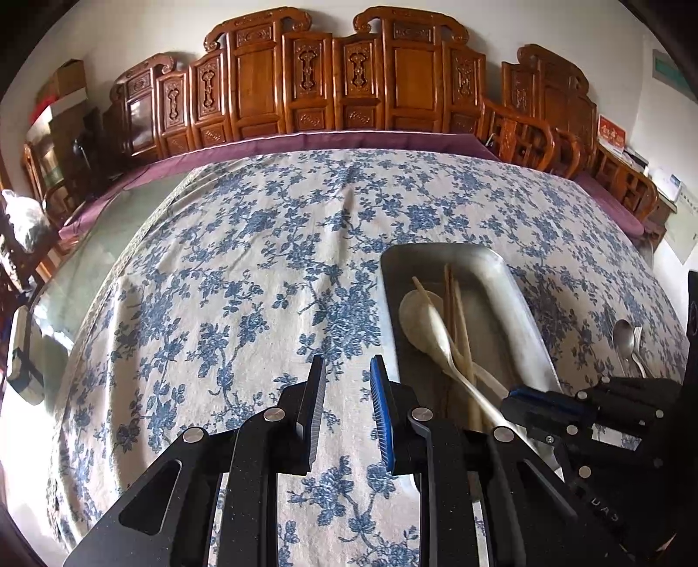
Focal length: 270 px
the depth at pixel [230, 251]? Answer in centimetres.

It's 31.5 centimetres away.

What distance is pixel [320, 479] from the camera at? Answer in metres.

I'd estimate 0.158 metres.

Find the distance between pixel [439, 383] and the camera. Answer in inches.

I'd say 8.0 inches.

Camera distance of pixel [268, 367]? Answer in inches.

I'd say 8.5 inches.

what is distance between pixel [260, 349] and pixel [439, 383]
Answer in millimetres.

Just about 157 millimetres.

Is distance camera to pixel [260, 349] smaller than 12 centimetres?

no

